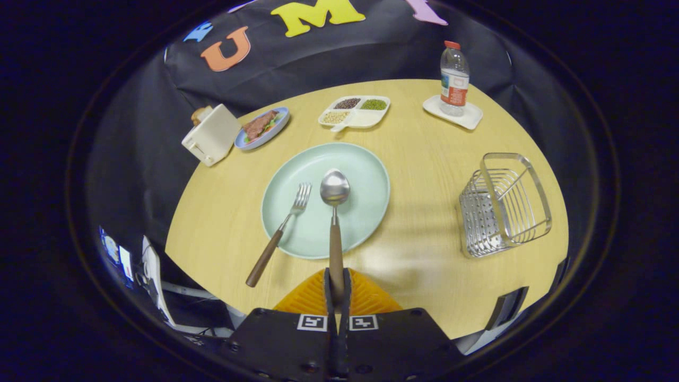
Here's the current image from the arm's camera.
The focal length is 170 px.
The image puts the spot at pixel <230, 98> at a depth of sixty-two centimetres.
The range from the camera to the green plate near <366, 175> is twenty-six centimetres.
The depth at the fork near <281, 231> is twenty-two centimetres.
In this image, the depth of the counter near <424, 154> is roughly twenty-seven centimetres.
The estimated depth of the spot at pixel <458, 232> from the camera is eighteen centimetres.
When the spot at pixel <210, 219> and the spot at pixel <283, 130> are compared by distance to the camera, the closer is the spot at pixel <210, 219>.
